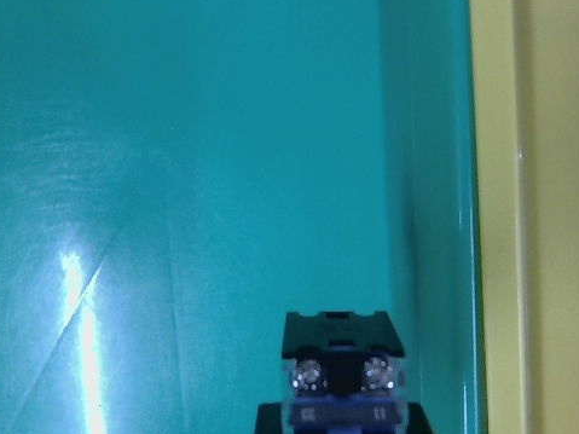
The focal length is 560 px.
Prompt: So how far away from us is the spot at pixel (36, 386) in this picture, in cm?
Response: Its depth is about 25.0 centimetres.

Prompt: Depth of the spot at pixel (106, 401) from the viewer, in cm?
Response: Maybe 24.9 centimetres.

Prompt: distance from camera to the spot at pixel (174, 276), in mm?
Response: Approximately 241 millimetres.

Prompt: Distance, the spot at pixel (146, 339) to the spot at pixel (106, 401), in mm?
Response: Close to 35 millimetres.

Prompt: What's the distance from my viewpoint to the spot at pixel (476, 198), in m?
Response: It's roughly 0.205 metres from the lens.

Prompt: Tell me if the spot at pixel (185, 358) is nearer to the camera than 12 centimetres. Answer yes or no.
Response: No

